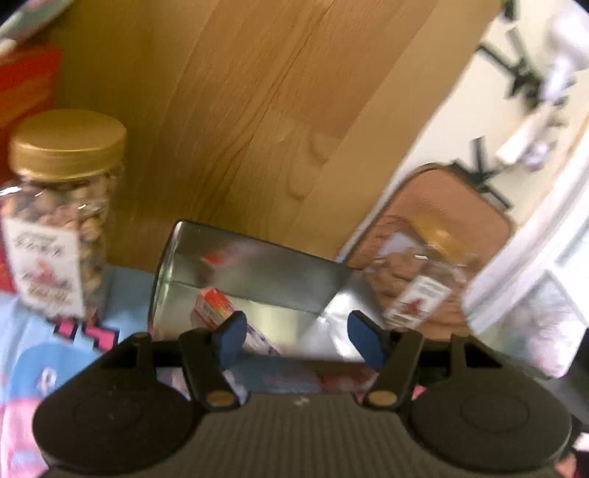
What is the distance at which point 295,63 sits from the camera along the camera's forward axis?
20.6cm

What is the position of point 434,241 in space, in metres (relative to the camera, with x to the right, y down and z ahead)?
(0.152, -0.012, 0.288)

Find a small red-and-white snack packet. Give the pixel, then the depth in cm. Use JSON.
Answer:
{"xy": [213, 305], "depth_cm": 23.8}

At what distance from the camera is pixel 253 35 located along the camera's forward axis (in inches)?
7.03

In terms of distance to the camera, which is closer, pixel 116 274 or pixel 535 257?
pixel 116 274

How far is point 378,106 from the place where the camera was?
0.25 meters

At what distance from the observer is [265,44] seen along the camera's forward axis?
187mm

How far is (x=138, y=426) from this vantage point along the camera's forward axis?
4.4cm

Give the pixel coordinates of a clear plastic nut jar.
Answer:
(62, 213)

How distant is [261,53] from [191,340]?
23.2 cm

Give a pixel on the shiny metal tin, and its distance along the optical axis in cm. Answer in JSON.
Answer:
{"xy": [250, 268], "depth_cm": 26.5}

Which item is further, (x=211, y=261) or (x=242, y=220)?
(x=242, y=220)

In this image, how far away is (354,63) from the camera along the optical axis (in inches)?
8.42

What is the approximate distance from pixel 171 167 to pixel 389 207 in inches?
10.35

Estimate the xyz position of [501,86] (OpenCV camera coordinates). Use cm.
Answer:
(27.7, -22.9, 24.8)

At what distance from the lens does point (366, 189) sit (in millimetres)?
327

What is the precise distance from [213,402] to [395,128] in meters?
0.31

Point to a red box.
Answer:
(26, 85)

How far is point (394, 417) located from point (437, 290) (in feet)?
0.95

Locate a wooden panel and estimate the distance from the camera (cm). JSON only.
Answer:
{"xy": [239, 110], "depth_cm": 22.7}

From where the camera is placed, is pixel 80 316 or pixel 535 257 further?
pixel 535 257

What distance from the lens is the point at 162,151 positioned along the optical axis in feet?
0.76

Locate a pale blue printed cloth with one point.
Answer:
[33,353]
